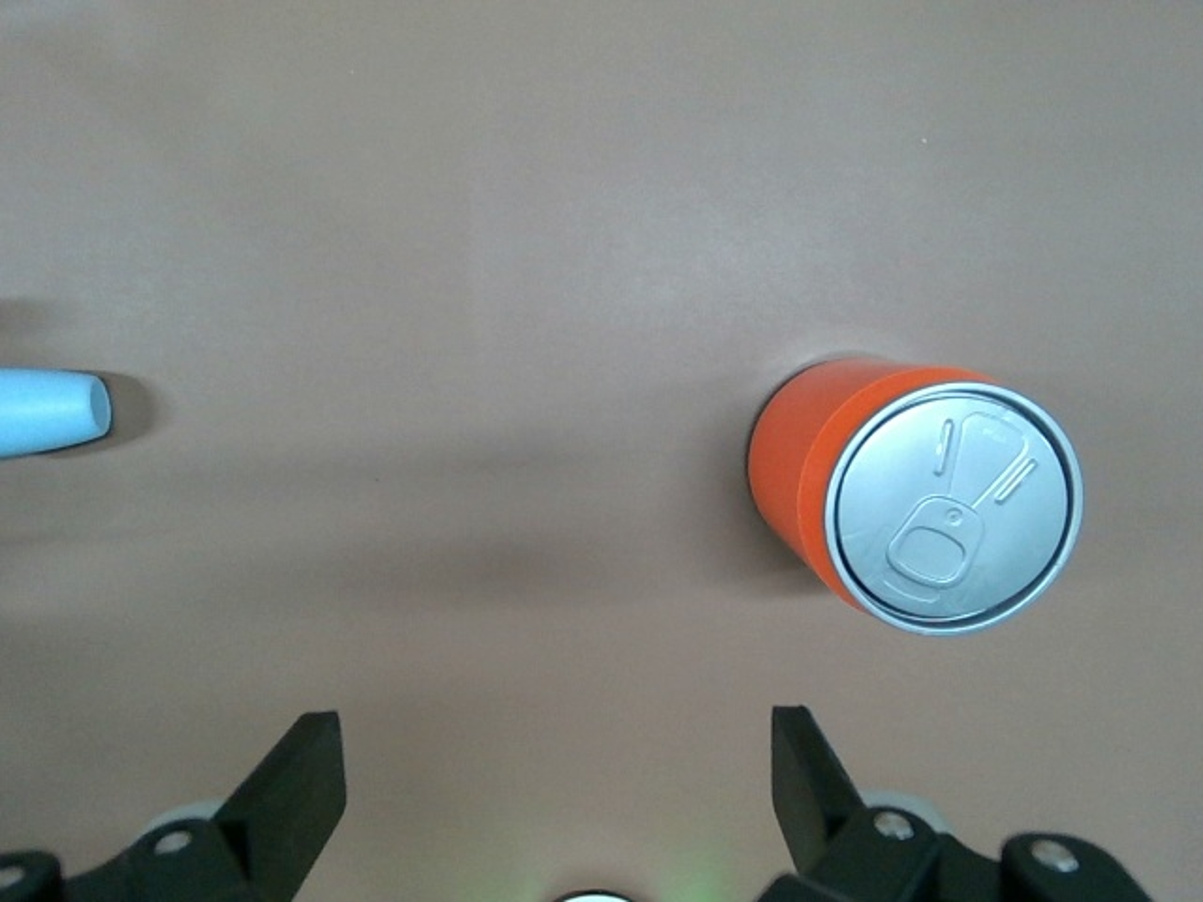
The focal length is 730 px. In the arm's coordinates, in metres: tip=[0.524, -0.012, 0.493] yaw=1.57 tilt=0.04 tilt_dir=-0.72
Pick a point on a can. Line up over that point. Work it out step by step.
Can: pixel (921, 493)
Where the gripper would land: (602, 441)
Error right in the image ≈ 0.206 m
Error up in the image ≈ -0.010 m
Image right, in the arm's axes = (cos(yaw), sin(yaw)) = (cos(1.57), sin(1.57)) = (0.001, 1.000)
Image up, in the arm's axes = (-sin(yaw), cos(yaw)) = (-1.000, 0.001)
Move = error right × image right + error up × image up = 0.206 × (0.001, 1.000) + (-0.010) × (-1.000, 0.001) = (0.010, 0.206) m
Goal = tip + move = (0.524, -0.012) + (0.010, 0.206) = (0.534, 0.194) m
Length of the move = √(0.010² + 0.206²) = 0.206 m
Already lined up (within 0.02 m)? 0.206 ≥ 0.02, so no
